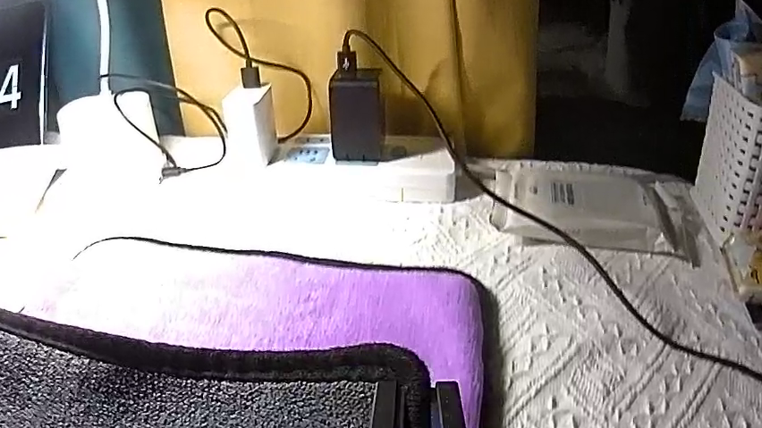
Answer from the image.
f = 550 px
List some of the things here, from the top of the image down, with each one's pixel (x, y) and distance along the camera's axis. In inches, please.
1. white charger: [248, 112], 15.5 in
2. black charger: [357, 118], 16.0 in
3. white power strip: [414, 169], 16.6 in

